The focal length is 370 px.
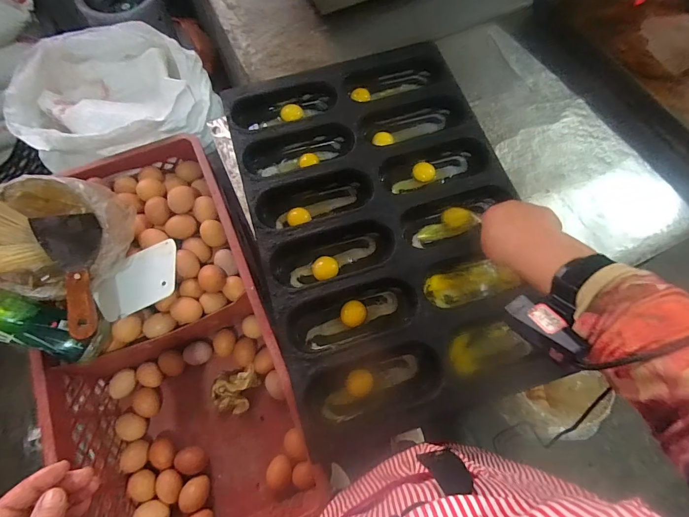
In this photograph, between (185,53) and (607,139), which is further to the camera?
(185,53)

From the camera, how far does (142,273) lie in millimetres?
595

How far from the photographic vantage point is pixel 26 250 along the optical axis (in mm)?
535

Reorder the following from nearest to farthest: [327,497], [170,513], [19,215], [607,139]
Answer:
[327,497], [19,215], [170,513], [607,139]

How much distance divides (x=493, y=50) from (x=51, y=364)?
930 millimetres

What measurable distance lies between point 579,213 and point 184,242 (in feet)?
2.173

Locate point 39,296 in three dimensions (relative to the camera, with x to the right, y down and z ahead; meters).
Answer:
(-0.432, 0.053, 0.523)

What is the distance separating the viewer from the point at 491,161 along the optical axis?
0.584 m

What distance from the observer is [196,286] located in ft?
1.986

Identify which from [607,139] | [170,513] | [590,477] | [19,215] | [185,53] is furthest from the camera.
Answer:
[590,477]

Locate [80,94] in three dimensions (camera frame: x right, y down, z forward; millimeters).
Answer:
(-600, -372, 840)

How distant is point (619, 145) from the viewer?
0.661 m

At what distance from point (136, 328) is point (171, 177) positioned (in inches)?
11.89

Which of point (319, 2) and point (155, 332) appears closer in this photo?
point (155, 332)

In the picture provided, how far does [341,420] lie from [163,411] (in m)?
0.364

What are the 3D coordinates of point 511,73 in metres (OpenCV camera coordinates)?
(0.322, -0.355, 0.710)

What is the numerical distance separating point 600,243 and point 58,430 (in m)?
0.834

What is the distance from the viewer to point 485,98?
2.240ft

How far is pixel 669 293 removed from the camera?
27.8 centimetres

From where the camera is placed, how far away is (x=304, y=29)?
0.799m

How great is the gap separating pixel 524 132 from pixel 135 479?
34.81 inches

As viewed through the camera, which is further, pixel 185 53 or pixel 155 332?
pixel 185 53

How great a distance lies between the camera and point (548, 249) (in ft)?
1.174
